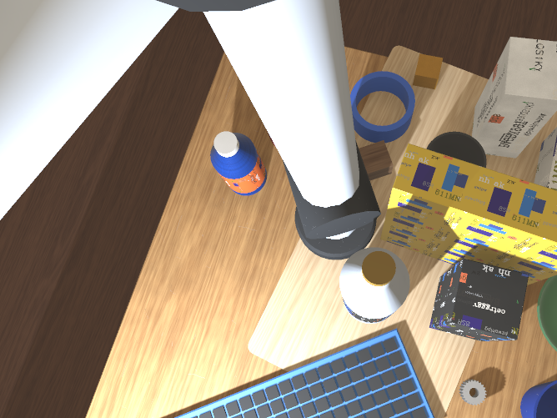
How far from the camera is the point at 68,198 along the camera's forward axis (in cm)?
188.1

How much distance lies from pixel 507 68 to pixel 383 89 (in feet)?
0.796

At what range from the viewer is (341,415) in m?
0.740

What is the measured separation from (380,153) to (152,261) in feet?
1.209

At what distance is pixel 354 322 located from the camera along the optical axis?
78.2 centimetres

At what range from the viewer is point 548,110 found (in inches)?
25.32

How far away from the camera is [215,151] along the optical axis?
0.740 metres

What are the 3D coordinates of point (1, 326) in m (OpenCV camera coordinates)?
(-0.865, 0.367, 1.808)

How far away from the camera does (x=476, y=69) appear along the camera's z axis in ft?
5.911

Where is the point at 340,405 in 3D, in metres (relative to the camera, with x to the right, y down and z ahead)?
(0.083, 0.260, 0.746)

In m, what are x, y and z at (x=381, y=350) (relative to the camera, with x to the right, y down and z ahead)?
(0.138, 0.189, 0.752)

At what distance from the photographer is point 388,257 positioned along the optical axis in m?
0.498

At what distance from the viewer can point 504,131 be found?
0.722 m

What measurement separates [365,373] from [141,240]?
1.206 metres

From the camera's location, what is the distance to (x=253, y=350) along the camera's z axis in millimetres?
792

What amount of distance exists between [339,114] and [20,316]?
170.5cm
